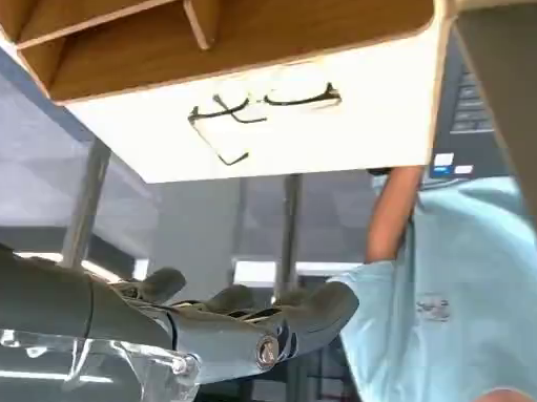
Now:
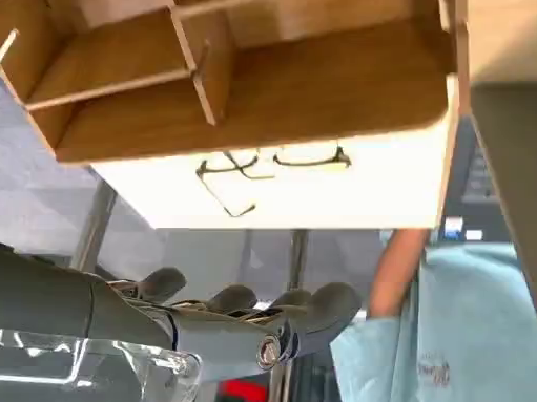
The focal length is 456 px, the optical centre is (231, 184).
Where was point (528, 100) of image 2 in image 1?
[514, 20]
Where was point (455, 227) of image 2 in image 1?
[445, 162]
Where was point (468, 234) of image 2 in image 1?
[458, 168]
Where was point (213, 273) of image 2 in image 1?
[210, 236]
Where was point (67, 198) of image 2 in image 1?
[59, 169]
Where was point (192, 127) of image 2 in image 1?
[184, 55]
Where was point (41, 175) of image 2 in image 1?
[31, 147]
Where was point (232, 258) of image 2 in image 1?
[228, 214]
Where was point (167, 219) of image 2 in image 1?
[161, 173]
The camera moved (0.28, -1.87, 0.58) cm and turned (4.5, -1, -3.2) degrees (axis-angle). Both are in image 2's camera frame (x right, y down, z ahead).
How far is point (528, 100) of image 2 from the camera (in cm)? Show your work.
Same point in image 1: (514, 20)
Lens distortion: small
With the camera's turn undone = (514, 20) rotated by (-4.5, 1, 3.2) degrees = (526, 74)
Disparity in y = 74 - 100 = -26 px
Pixels from centre = 74 - 184 = -110 px
Depth = (focal length * move down - pixels from centre * move ahead) / disparity = (456 * (-1.87) - (-110) * 0.58) / (-26) = (-852.72 - (-63.8)) / (-26) = -788.92 / (-26) = 30.3 cm
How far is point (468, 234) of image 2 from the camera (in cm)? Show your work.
Same point in image 1: (458, 168)
Lens distortion: small
With the camera's turn undone = (458, 168) rotated by (-4.5, 1, 3.2) degrees = (468, 217)
Disparity in y = 217 - 234 = -17 px
Pixels from centre = 217 - 184 = 33 px
Depth = (focal length * move down - pixels from centre * move ahead) / disparity = (456 * (-1.87) - 33 * 0.58) / (-17) = (-852.72 - 19.14) / (-17) = -871.86 / (-17) = 51.3 cm
